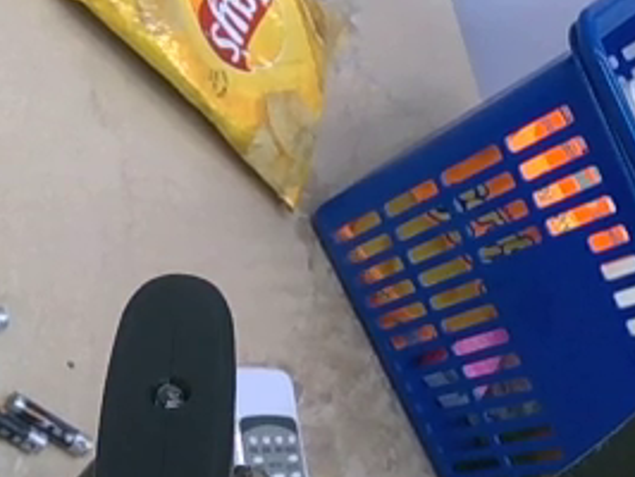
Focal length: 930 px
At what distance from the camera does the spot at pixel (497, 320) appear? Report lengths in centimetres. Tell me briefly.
I'd estimate 53.9 centimetres.
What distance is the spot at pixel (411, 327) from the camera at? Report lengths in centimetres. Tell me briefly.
I'd estimate 57.7 centimetres.
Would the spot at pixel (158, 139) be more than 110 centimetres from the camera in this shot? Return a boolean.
false
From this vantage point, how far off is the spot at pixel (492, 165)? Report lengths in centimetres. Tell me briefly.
Roughly 50.6 centimetres.
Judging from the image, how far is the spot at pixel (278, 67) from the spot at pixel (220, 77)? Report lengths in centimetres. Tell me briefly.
Around 5.6 centimetres.
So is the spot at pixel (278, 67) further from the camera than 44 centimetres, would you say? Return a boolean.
true
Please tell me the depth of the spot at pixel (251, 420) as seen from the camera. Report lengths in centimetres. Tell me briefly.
Close to 46.7 centimetres.
